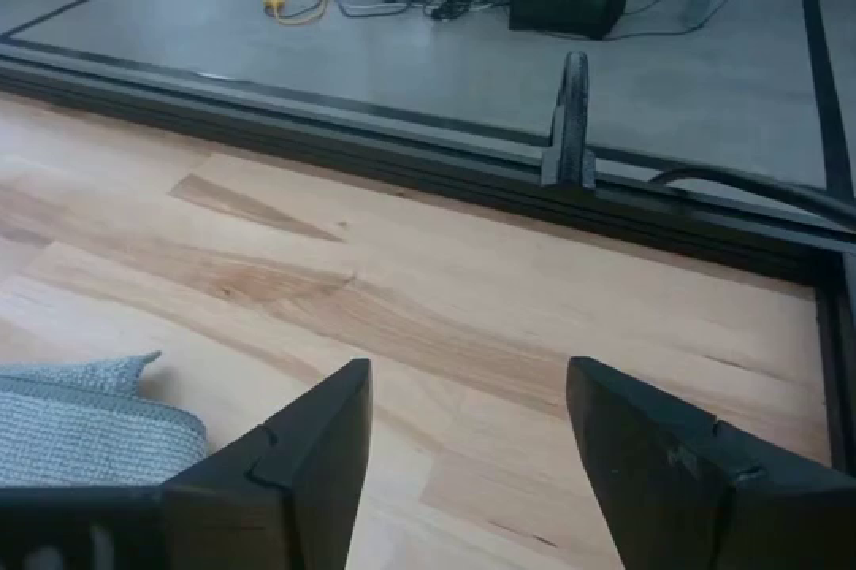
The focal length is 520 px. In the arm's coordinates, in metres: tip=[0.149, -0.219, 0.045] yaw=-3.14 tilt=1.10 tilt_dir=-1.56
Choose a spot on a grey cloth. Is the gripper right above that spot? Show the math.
Grey cloth: at (40, 425)
Going straight down, the gripper lands at: (456, 492)
Gap right in the image ≈ -0.130 m
Gap up in the image ≈ 0.016 m
Image right, in the arm's axes = (cos(yaw), sin(yaw)) = (cos(-3.14), sin(-3.14)) = (-1.000, -0.002)
Image up, in the arm's axes = (-sin(yaw), cos(yaw)) = (0.002, -1.000)
Move = gap right * image right + gap up * image up = -0.130 * (-1.000, -0.002) + 0.016 * (0.002, -1.000) = (0.130, -0.016) m
Target = tip + move = (0.149, -0.219) + (0.130, -0.016) = (0.279, -0.235) m
Distance to move = sqrt(0.130^2 + (-0.016)^2) = 0.131 m
Lined up (within 0.02 m)? 0.131 >= 0.02, so no
